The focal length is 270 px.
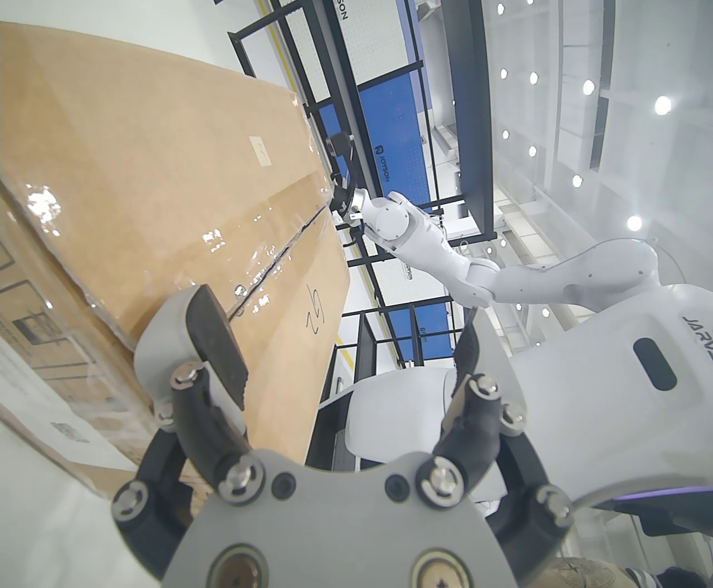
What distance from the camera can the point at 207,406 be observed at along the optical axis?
0.070 meters

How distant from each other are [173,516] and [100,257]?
0.256 feet

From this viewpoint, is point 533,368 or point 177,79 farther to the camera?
point 533,368

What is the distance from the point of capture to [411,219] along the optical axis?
555 mm

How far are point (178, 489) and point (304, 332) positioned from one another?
0.514 ft

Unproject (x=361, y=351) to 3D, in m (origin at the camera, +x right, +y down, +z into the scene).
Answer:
(0.123, 0.313, 1.579)

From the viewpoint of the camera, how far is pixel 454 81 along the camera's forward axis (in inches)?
30.24

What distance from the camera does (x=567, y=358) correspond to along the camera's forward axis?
36.1cm

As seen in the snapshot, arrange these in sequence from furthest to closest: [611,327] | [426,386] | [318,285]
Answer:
1. [426,386]
2. [611,327]
3. [318,285]

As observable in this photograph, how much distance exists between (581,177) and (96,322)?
6.186 metres

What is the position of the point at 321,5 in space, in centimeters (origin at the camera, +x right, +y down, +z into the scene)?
(-5.3, -81.1, 68.3)

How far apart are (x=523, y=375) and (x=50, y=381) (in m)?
0.494

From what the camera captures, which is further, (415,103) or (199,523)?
(415,103)

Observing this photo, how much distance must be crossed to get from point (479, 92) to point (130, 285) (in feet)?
2.707

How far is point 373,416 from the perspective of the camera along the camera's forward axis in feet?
1.572

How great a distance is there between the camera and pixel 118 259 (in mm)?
85

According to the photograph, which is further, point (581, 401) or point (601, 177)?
point (601, 177)

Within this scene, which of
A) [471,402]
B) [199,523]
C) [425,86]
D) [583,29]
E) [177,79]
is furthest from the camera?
[583,29]

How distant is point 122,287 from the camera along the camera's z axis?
0.280 feet

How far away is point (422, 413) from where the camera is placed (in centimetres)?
42.9

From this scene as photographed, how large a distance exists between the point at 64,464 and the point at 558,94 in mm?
6577

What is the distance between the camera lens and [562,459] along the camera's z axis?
308mm

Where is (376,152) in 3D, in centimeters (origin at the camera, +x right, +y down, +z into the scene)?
(36.6, -151.5, 273.2)
